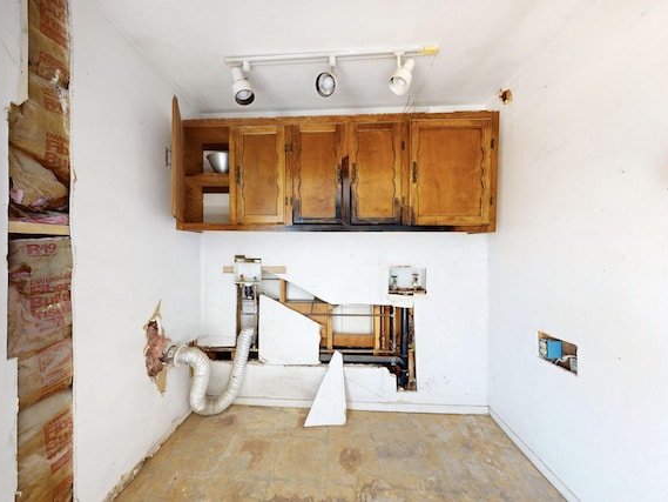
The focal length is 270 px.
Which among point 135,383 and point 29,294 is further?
point 135,383

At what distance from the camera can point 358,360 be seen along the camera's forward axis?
7.56 feet

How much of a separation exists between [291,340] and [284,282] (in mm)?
484

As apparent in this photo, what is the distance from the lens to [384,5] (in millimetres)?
1267

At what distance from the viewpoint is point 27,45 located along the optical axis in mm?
966

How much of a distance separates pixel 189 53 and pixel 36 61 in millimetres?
760

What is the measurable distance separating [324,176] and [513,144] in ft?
4.13

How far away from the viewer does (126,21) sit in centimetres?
131

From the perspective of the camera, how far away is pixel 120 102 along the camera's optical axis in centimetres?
139

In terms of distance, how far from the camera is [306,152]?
1.86m

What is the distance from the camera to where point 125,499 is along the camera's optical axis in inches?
53.9

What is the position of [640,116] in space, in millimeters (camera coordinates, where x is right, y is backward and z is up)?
(1170, -1108, 514)

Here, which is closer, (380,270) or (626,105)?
(626,105)

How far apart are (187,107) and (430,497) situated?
2.99 meters

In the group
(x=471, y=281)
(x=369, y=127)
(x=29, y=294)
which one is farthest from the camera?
(x=471, y=281)

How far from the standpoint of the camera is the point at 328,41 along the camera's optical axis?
4.86 ft

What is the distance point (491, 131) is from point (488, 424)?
2.09 meters

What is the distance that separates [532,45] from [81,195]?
2439 mm

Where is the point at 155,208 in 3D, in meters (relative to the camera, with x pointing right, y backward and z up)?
(-1.15, -1.70, 0.27)

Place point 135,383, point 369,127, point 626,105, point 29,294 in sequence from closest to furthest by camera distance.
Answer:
point 29,294 < point 626,105 < point 135,383 < point 369,127

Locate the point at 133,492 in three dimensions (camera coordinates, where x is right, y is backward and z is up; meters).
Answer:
(-1.08, -1.41, -1.28)

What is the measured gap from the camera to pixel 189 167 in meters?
1.97
